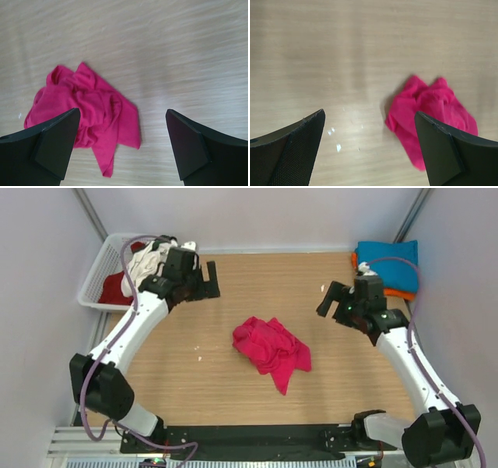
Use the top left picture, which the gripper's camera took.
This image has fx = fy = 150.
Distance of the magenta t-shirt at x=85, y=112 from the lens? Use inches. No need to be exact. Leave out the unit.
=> 12
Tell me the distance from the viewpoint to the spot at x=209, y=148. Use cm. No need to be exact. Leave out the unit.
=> 7
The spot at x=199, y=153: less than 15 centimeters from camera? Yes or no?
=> Yes.
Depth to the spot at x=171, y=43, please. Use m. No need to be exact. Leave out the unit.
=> 0.29
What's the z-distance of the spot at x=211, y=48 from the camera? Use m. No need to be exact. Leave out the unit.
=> 0.27
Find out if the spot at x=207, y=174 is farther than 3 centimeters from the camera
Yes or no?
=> Yes.
